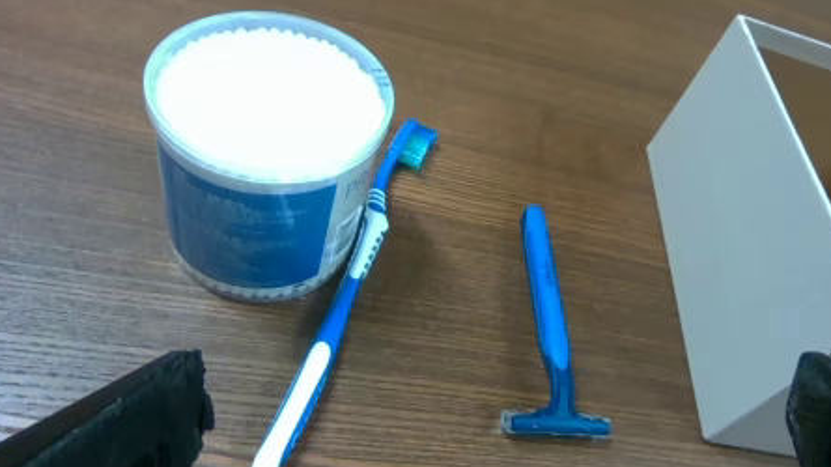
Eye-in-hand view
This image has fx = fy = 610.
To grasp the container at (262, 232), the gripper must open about seven centimetres.
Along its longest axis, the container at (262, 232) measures eleven centimetres.
